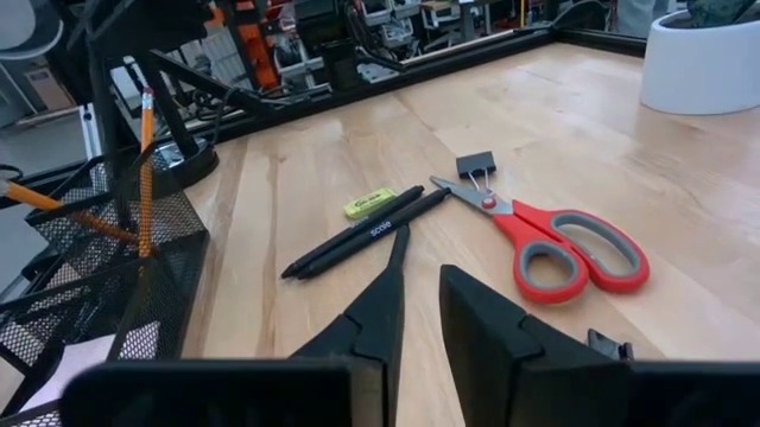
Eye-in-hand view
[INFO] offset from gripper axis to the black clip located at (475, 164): 7.3 cm right and 2.2 cm down
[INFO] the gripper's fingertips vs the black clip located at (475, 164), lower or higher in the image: lower
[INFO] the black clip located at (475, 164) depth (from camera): 34.3 cm
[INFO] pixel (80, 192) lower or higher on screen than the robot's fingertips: higher
